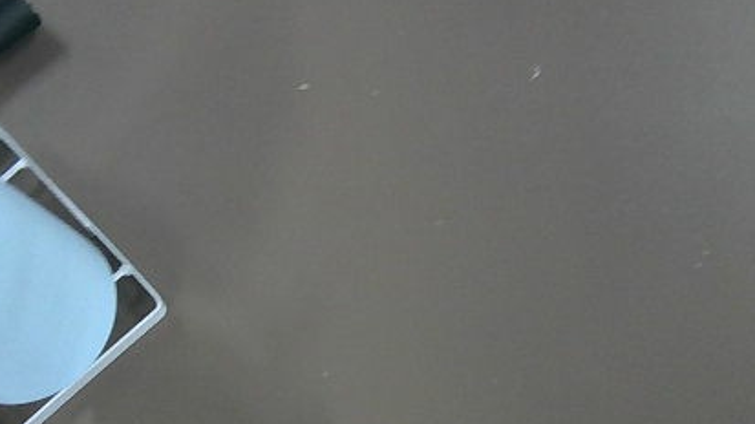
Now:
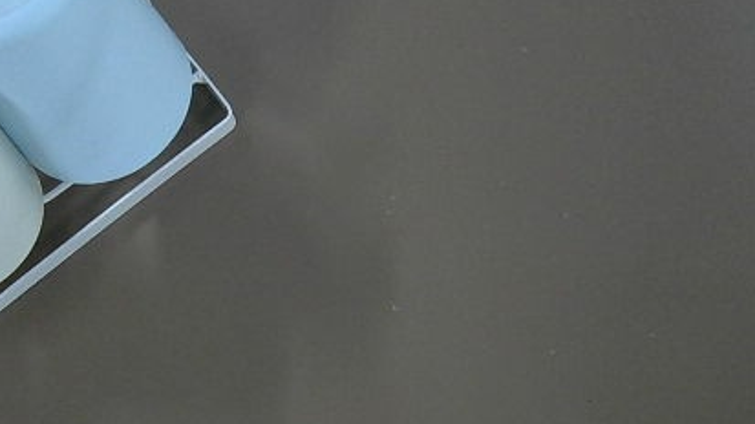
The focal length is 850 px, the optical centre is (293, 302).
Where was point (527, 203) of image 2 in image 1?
[459, 369]
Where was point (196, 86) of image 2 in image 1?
[123, 279]
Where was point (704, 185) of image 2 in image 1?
[628, 339]
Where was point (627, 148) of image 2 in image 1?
[551, 308]
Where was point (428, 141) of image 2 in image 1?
[359, 314]
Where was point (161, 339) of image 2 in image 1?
out of view
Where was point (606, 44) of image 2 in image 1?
[520, 209]
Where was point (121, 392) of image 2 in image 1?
out of view
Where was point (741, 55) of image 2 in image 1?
[649, 211]
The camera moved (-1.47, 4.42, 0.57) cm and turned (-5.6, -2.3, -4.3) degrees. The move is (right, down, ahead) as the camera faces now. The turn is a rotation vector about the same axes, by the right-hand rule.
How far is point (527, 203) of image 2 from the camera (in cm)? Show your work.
Same point in image 1: (459, 369)
Lens distortion: small
With the camera's turn undone = (459, 369) rotated by (5.6, 2.3, 4.3) degrees = (492, 300)
Shift in y = 300 - 203 = 97 px
Pixels from centre = 300 - 302 = -2 px
Depth = (focal length × move down - pixels from centre × move ahead) / shift = (850 × 4.42 - (-2) × 0.57) / 97 = (3757 - (-1.14)) / 97 = 3758.14 / 97 = 38.7 cm
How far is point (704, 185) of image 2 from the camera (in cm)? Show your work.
Same point in image 1: (628, 339)
Lens distortion: small
With the camera's turn undone = (628, 339) rotated by (5.6, 2.3, 4.3) degrees = (667, 283)
Shift in y = 283 - 185 = 98 px
Pixels from centre = 283 - 302 = -19 px
Depth = (focal length × move down - pixels from centre × move ahead) / shift = (850 × 4.42 - (-19) × 0.57) / 98 = (3757 - (-10.83)) / 98 = 3767.83 / 98 = 38.4 cm
